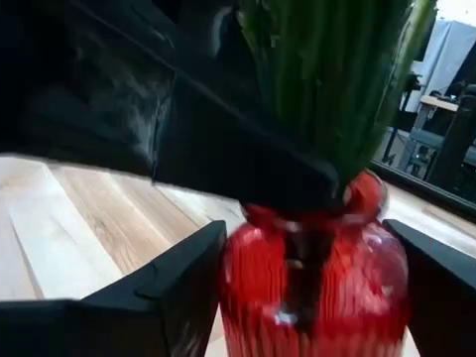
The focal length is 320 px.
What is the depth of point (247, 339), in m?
0.078
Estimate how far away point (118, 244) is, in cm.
24.4
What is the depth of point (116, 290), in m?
0.060
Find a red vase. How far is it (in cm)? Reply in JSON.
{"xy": [313, 269], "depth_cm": 7.4}
